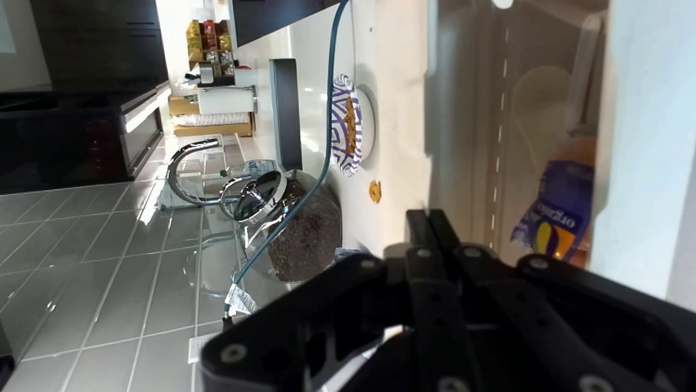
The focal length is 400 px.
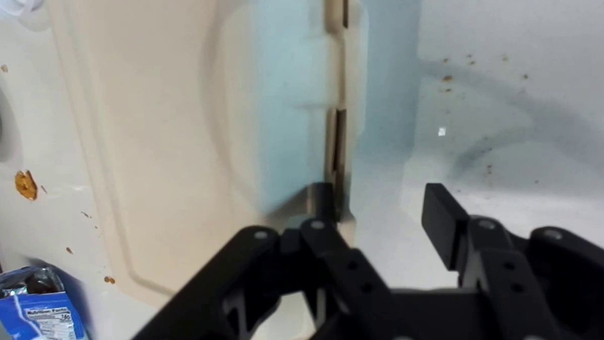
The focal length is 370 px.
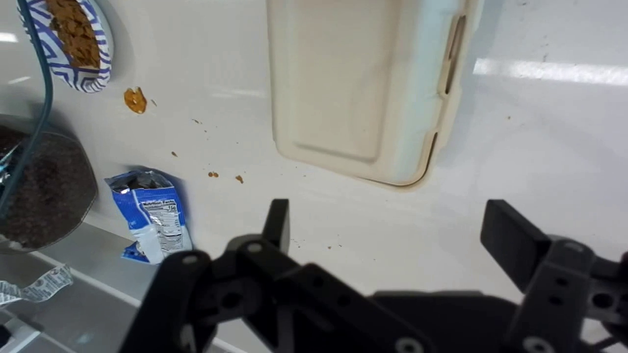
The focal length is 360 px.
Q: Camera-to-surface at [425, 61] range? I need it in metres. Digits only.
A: 0.24
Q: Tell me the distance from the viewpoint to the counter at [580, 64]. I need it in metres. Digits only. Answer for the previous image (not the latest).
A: 0.14
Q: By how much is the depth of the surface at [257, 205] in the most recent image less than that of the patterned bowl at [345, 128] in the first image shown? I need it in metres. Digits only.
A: 0.17
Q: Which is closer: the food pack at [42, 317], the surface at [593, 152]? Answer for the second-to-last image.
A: surface at [593, 152]
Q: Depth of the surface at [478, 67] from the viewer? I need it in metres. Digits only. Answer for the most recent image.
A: 0.29
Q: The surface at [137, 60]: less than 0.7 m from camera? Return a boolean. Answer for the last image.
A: True
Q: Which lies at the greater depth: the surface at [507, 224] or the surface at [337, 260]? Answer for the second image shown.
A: surface at [507, 224]
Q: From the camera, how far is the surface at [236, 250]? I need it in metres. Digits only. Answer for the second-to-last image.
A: 0.11
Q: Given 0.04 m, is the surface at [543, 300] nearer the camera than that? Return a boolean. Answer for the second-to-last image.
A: False
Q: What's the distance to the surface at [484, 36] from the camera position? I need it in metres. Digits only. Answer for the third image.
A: 0.28
